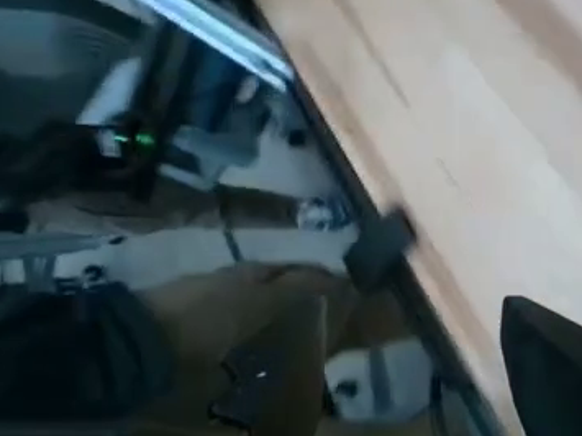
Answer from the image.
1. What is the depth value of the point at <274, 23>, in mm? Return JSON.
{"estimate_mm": 376}
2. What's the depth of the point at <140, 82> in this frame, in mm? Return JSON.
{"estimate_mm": 541}
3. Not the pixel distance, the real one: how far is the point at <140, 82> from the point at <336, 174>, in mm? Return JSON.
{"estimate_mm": 290}
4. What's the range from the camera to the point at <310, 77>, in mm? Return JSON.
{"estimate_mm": 347}
